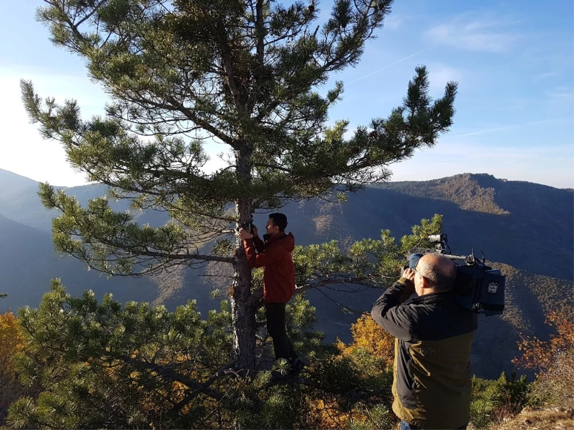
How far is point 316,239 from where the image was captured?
246ft

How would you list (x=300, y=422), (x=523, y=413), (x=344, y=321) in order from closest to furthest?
(x=300, y=422)
(x=523, y=413)
(x=344, y=321)

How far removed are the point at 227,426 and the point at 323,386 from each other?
123cm

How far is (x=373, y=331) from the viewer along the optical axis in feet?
80.3

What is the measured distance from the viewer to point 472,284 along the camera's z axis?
2.11 meters

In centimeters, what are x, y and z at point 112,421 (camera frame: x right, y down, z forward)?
(-182, 216, 354)

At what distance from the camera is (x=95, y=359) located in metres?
3.88

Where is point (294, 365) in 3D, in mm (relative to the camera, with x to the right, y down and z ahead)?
(102, 1940, 4387)

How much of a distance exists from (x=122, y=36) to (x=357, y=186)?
3538 millimetres

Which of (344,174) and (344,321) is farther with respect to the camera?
(344,321)

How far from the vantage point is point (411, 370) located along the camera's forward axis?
2.21 metres

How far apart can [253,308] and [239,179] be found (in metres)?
1.94

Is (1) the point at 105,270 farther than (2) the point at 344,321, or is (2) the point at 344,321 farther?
(2) the point at 344,321

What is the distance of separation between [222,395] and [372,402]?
1.83 metres

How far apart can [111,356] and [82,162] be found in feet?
7.20

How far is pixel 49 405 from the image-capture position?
10.9 feet

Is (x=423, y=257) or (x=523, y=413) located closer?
(x=423, y=257)

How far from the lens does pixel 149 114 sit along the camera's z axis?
4.66 meters

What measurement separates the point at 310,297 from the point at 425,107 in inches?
2587

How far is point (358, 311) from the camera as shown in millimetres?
4848

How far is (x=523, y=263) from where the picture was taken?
256 feet

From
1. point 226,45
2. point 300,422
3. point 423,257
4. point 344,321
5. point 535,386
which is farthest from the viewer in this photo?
point 344,321

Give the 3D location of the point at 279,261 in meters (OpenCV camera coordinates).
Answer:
(-0.09, 0.54, 3.97)
